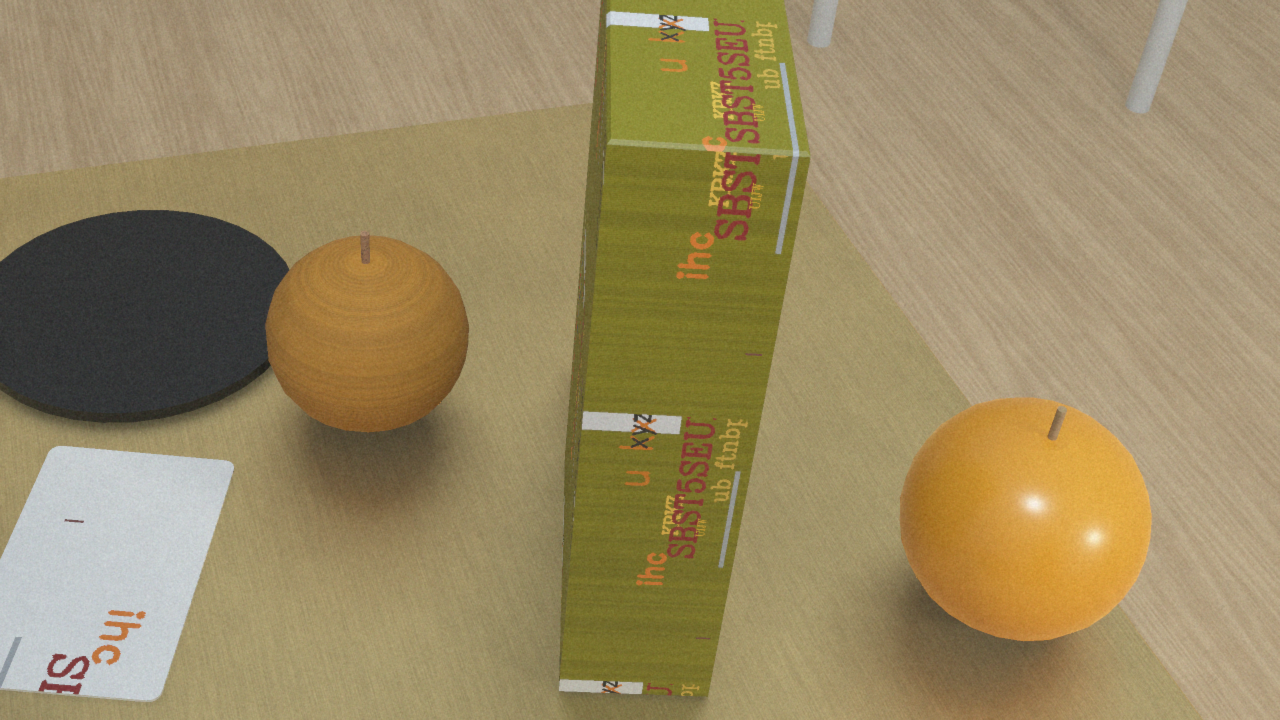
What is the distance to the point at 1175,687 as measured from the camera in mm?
438

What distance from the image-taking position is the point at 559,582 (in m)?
0.446

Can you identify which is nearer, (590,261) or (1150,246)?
(590,261)

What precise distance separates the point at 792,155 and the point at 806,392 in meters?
0.216

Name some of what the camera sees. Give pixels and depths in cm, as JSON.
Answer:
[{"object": "coaster", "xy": [135, 315], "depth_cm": 50.8}, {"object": "box", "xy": [673, 330], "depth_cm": 33.5}]

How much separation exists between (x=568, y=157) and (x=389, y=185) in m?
0.069

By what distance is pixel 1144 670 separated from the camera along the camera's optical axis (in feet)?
1.447

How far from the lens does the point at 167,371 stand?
1.608ft

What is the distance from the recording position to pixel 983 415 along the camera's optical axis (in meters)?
0.428

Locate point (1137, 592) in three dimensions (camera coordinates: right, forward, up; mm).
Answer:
(404, 1293, -189)

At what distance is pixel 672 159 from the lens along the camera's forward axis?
306 millimetres

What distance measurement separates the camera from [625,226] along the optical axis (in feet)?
1.040

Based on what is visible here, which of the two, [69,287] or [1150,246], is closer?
[69,287]

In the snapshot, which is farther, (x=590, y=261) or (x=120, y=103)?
(x=120, y=103)

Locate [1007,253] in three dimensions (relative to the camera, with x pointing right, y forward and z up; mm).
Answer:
(375, 1623, 109)

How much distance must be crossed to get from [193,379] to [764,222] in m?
0.238

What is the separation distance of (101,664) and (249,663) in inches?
1.47

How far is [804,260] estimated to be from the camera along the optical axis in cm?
56.7
